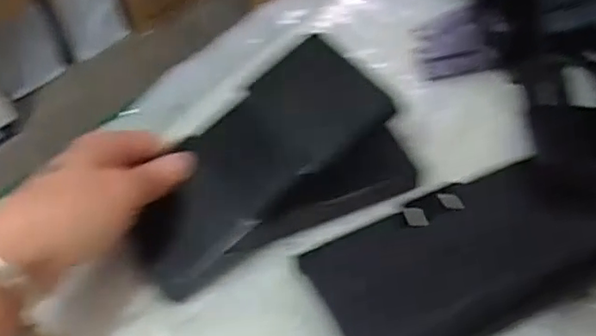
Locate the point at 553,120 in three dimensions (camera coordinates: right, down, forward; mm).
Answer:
(161, -30, 386)

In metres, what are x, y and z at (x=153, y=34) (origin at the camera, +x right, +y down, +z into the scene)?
(-0.401, -0.373, 1.708)

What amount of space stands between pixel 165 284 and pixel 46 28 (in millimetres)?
1354

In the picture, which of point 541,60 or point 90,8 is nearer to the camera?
point 541,60

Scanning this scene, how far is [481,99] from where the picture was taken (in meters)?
0.419

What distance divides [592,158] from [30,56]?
1.448m

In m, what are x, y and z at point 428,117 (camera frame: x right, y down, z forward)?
(0.090, -0.035, 0.424)

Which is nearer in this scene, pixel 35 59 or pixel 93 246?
pixel 93 246

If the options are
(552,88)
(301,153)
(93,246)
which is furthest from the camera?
(552,88)

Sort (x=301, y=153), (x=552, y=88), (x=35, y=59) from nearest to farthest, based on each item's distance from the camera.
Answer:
(x=301, y=153)
(x=552, y=88)
(x=35, y=59)

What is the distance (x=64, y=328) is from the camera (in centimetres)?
35.7

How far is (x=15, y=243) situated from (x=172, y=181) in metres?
0.093

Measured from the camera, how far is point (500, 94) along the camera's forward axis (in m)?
0.417

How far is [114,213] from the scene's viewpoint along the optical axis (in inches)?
11.92

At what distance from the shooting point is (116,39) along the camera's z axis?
1668mm

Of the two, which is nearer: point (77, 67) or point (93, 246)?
point (93, 246)

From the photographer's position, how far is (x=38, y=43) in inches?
59.57

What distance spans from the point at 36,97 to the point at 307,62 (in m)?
1.431

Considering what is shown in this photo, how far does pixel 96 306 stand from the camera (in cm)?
35.5

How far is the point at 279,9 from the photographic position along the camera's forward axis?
492mm

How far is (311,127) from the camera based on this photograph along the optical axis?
1.129 feet

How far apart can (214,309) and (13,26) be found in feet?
4.244

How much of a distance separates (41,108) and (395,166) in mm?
1454
